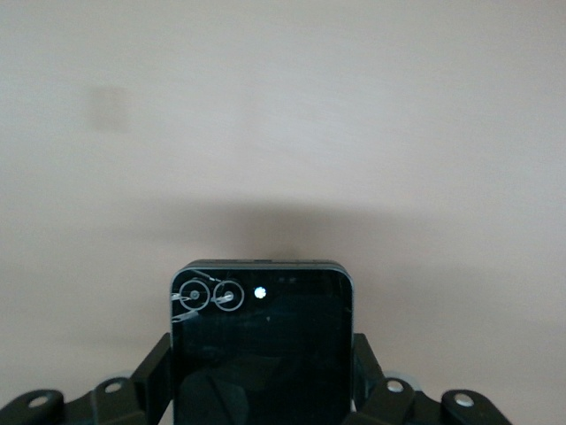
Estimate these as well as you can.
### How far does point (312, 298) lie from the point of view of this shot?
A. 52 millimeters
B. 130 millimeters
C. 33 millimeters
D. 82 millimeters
B

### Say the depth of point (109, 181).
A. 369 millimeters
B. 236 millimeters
B

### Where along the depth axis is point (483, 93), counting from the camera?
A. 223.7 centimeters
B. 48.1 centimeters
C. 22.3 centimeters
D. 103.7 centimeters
C

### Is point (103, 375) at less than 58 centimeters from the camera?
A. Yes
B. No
A

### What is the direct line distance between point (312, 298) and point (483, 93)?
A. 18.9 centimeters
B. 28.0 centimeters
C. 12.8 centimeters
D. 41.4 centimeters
A

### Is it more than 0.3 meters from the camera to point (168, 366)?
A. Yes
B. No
B

